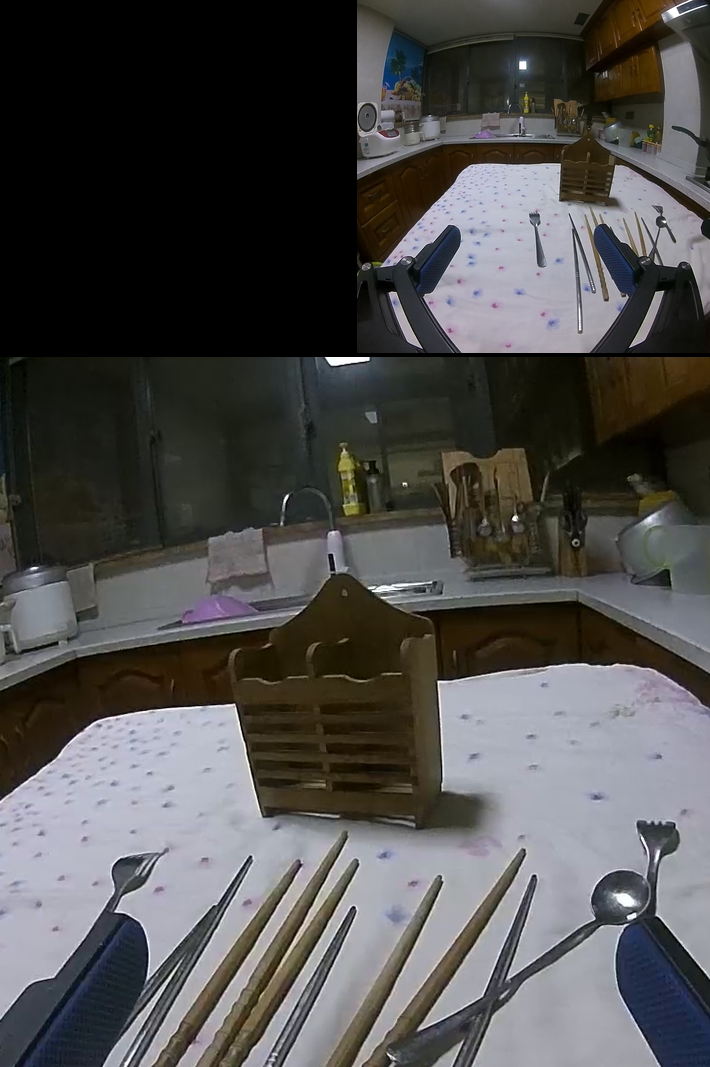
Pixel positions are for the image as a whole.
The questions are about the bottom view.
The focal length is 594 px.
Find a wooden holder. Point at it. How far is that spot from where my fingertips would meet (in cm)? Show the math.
Where the fingertips would meet: at (381, 915), depth ≈ 12.9 cm
Wooden holder: at (338, 726), depth ≈ 43.5 cm
Ahead = object depth − fingertip depth = 43.5 − 12.9 = 30.6 cm
Right of the fingertips ≈ -2.9 cm
Down from the fingertips ≈ -5.5 cm
Distance = √(ahead² + right² + down²) = √(30.6² + (-2.9)² + (-5.5)²) = 31.2 cm
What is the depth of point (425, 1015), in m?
0.257
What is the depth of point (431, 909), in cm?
34.0
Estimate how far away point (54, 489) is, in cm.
211.7
